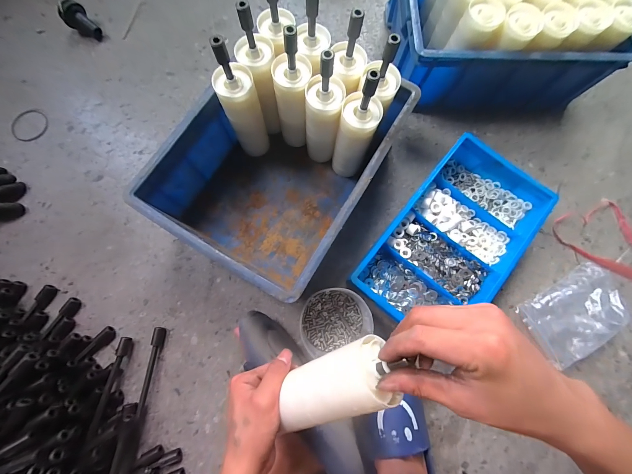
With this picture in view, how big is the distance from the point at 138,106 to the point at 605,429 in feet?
2.691

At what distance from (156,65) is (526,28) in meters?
0.725

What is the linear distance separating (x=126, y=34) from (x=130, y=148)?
0.304 meters

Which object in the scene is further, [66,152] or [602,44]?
[66,152]

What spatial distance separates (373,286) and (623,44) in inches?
24.19

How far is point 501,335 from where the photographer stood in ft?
0.591

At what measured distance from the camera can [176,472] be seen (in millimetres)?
441

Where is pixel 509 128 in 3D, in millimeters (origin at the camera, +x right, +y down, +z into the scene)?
(422, -238, 585)

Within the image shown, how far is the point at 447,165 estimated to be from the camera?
0.542m

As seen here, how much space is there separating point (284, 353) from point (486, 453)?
0.427 metres

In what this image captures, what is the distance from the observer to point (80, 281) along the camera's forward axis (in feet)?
1.658

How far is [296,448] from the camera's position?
371 mm

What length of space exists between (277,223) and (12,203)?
0.513 metres

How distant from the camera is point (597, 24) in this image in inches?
17.48

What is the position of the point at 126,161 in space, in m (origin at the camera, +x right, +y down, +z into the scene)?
(-0.390, -0.157, 0.553)

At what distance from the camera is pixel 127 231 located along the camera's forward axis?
0.527 m

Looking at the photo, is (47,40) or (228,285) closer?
(228,285)

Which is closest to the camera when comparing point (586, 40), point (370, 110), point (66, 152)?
point (370, 110)

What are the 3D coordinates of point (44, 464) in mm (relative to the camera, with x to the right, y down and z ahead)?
(-349, 293, 344)

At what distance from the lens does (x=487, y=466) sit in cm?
45.9

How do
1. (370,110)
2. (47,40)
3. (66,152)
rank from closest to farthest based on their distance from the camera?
(370,110) → (66,152) → (47,40)

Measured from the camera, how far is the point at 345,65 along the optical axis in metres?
0.417

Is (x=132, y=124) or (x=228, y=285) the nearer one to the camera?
(x=228, y=285)
